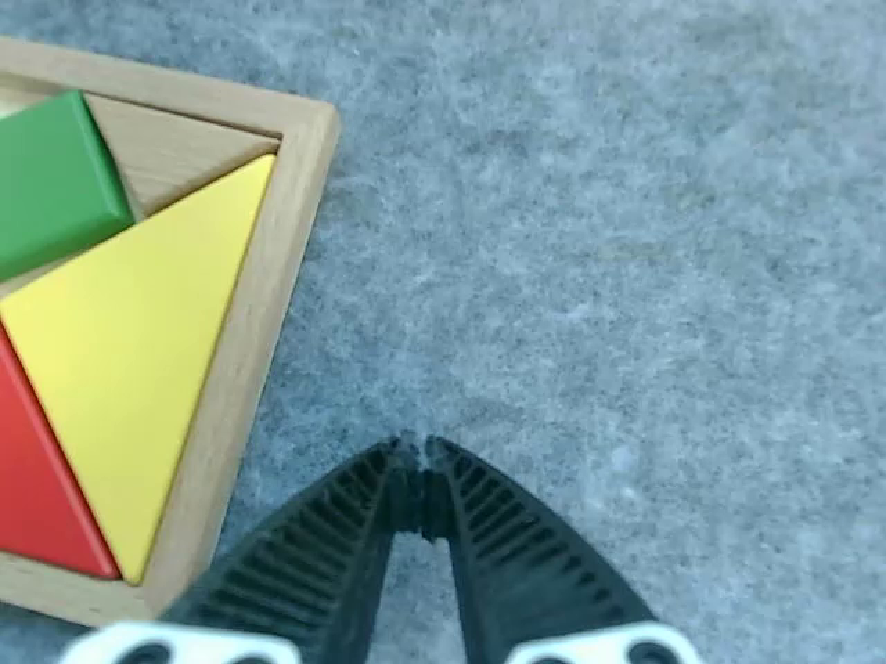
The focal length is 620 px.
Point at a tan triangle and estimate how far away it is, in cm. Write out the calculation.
Location: (170, 155)
Edge pixels: (161, 207), (182, 117)
Span in pixels = √((182 - 161)² + (207 - 117)²) = 92 px
Actual span ≈ 2.2 cm
Depth = focal length × actual span / span in pixels = 620 × 2.2 / 92 = 14.8 cm
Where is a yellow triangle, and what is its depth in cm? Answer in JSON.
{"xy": [112, 332], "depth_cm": 13.3}
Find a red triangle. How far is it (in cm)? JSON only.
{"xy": [47, 524], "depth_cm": 12.6}
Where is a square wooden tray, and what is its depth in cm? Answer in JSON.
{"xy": [35, 69], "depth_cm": 14.8}
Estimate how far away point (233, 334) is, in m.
0.134
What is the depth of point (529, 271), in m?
0.144
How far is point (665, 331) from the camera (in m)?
0.141
